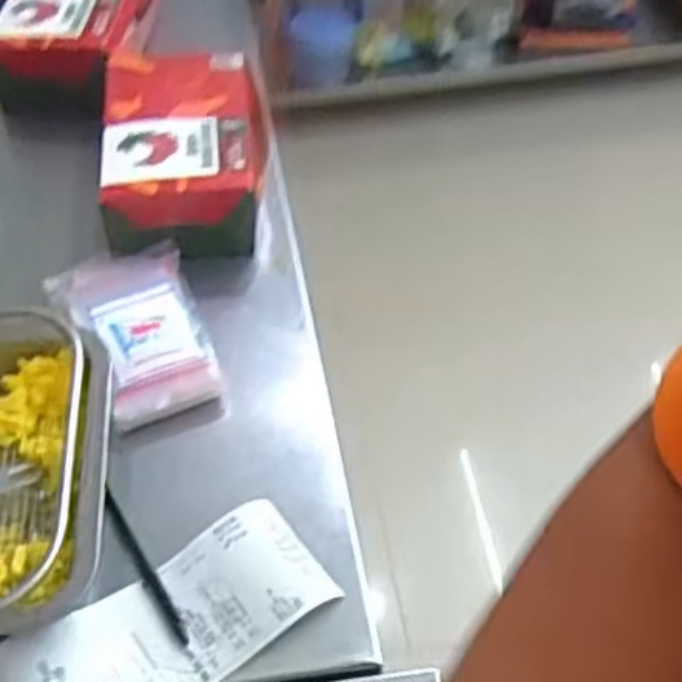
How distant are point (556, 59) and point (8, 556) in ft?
6.21

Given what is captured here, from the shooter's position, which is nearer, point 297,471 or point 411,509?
point 297,471

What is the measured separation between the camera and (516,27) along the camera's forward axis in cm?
209.8

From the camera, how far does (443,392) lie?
7.868ft

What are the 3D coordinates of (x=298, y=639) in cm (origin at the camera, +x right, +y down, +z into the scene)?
(-2.4, 16.7, 53.2)

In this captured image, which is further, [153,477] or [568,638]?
[153,477]

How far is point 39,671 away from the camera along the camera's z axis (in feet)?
1.64

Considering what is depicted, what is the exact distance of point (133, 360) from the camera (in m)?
0.63

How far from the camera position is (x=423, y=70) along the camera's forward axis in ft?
7.04

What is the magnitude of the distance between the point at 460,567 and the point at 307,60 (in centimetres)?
126.6

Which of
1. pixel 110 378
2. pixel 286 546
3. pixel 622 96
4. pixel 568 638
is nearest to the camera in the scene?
pixel 568 638

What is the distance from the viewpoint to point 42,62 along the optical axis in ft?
2.66

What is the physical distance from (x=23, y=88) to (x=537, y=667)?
2.197 ft

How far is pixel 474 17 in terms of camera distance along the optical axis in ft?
7.06

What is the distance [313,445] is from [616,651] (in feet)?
1.00

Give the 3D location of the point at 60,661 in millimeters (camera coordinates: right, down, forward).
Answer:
(-152, 173, 505)

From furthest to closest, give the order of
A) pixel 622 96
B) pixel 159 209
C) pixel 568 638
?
pixel 622 96 → pixel 159 209 → pixel 568 638

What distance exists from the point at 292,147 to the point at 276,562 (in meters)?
1.70

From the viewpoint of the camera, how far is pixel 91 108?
813mm

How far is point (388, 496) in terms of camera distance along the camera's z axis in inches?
93.66

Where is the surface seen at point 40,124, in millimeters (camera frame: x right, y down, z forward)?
(-260, -186, 824)

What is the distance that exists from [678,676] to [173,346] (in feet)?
1.28
